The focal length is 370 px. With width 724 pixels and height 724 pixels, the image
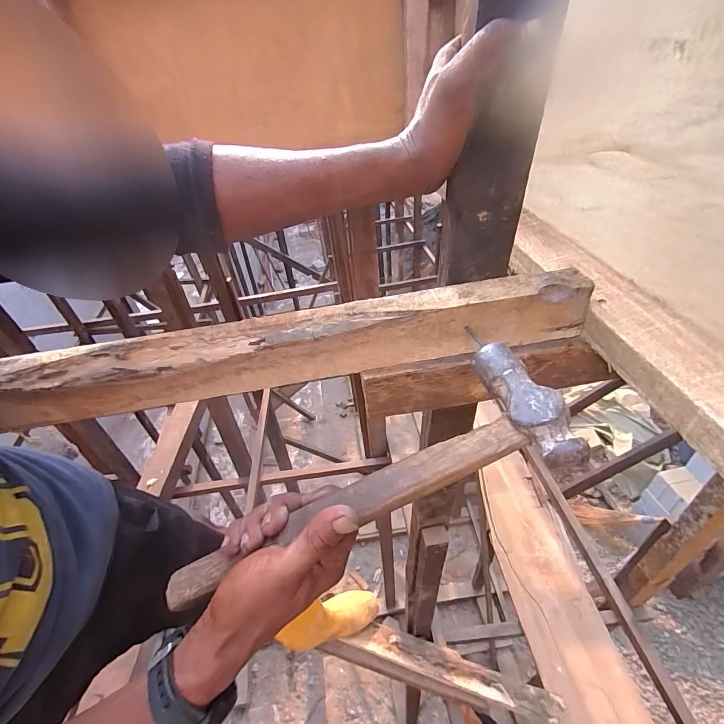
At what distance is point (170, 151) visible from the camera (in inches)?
11.58

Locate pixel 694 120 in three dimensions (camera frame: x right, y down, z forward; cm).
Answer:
(25.0, -18.1, 28.0)

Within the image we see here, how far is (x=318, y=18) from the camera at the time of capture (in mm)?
638

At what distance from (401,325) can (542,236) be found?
260mm

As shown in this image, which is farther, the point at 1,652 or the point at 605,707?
the point at 605,707

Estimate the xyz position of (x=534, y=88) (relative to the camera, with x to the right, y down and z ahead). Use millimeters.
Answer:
(120, -189, 259)

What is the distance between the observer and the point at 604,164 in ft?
1.23

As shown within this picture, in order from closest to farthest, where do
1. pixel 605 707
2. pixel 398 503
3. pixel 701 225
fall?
1. pixel 398 503
2. pixel 701 225
3. pixel 605 707

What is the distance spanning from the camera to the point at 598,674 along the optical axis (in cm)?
96.5

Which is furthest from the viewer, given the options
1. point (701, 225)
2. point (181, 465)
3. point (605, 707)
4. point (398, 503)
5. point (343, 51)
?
point (181, 465)

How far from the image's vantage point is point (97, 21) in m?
0.58

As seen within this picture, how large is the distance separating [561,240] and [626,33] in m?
0.19

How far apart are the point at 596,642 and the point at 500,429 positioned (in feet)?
3.99

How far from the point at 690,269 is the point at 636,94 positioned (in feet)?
0.53

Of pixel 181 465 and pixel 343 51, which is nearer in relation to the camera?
pixel 343 51

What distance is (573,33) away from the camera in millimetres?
386

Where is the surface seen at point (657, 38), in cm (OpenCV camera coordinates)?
(23.6, -25.8, 29.8)

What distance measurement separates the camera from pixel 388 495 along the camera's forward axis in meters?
0.26

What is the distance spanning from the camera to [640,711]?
3.032ft

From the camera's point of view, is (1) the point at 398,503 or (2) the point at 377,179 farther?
(2) the point at 377,179

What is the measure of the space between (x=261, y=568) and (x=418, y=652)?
977 millimetres

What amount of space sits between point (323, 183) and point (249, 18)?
56.5cm

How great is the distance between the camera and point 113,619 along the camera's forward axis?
0.55 m
